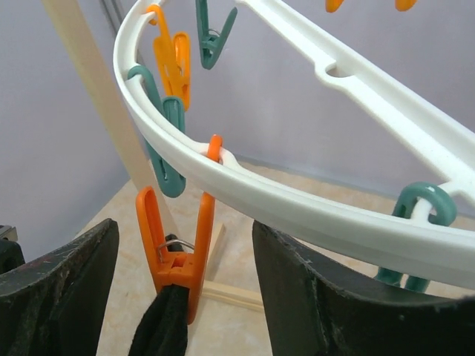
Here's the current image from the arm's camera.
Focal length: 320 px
[request] does the teal clip at (404,205) fall within 0.043 meters of gripper tips
(yes/no)
[reply] No
